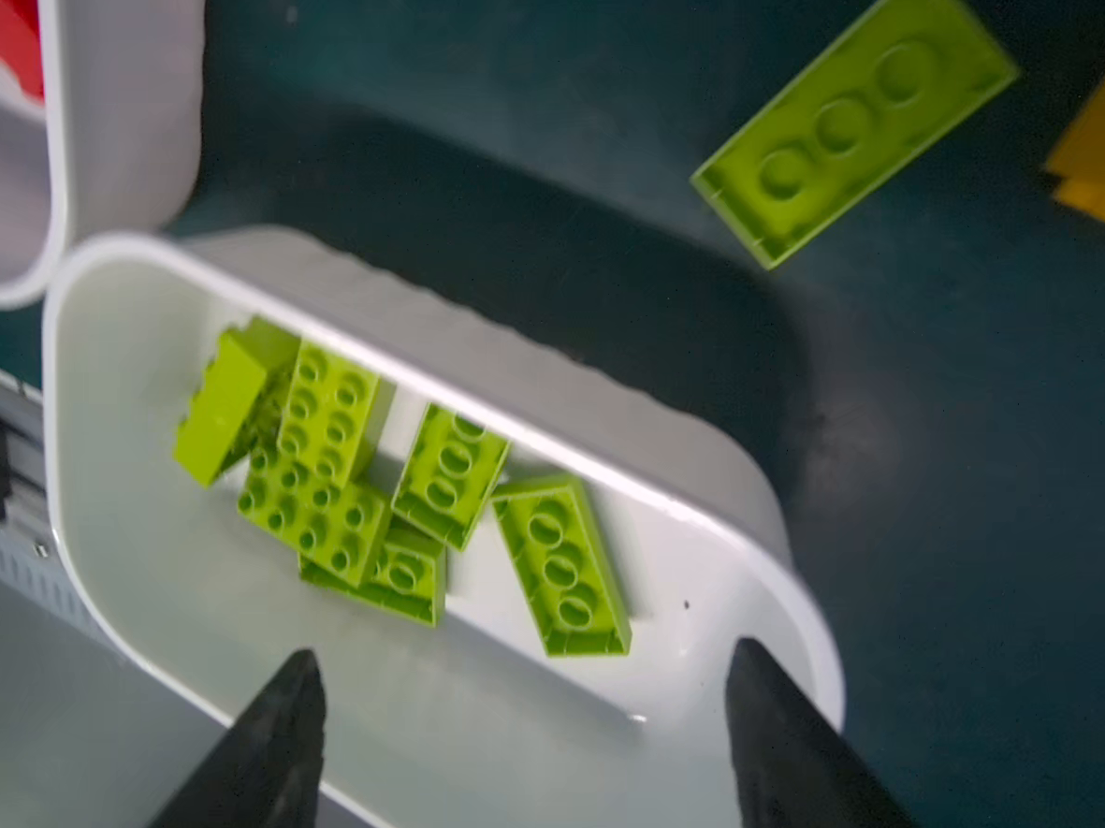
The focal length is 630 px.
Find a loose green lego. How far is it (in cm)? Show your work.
Position in the image: (855, 114)
Endpoints: (807, 65), (893, 174)
Size in the image = √((893 − 807)² + (174 − 65)²) = 139 px
Real size ≈ 3.2 cm
Distance = focal length × real size / size in the image = 630 × 3.2 / 139 = 14.5 cm
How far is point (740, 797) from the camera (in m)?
0.083
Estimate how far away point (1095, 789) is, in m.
0.193
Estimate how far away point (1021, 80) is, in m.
0.147
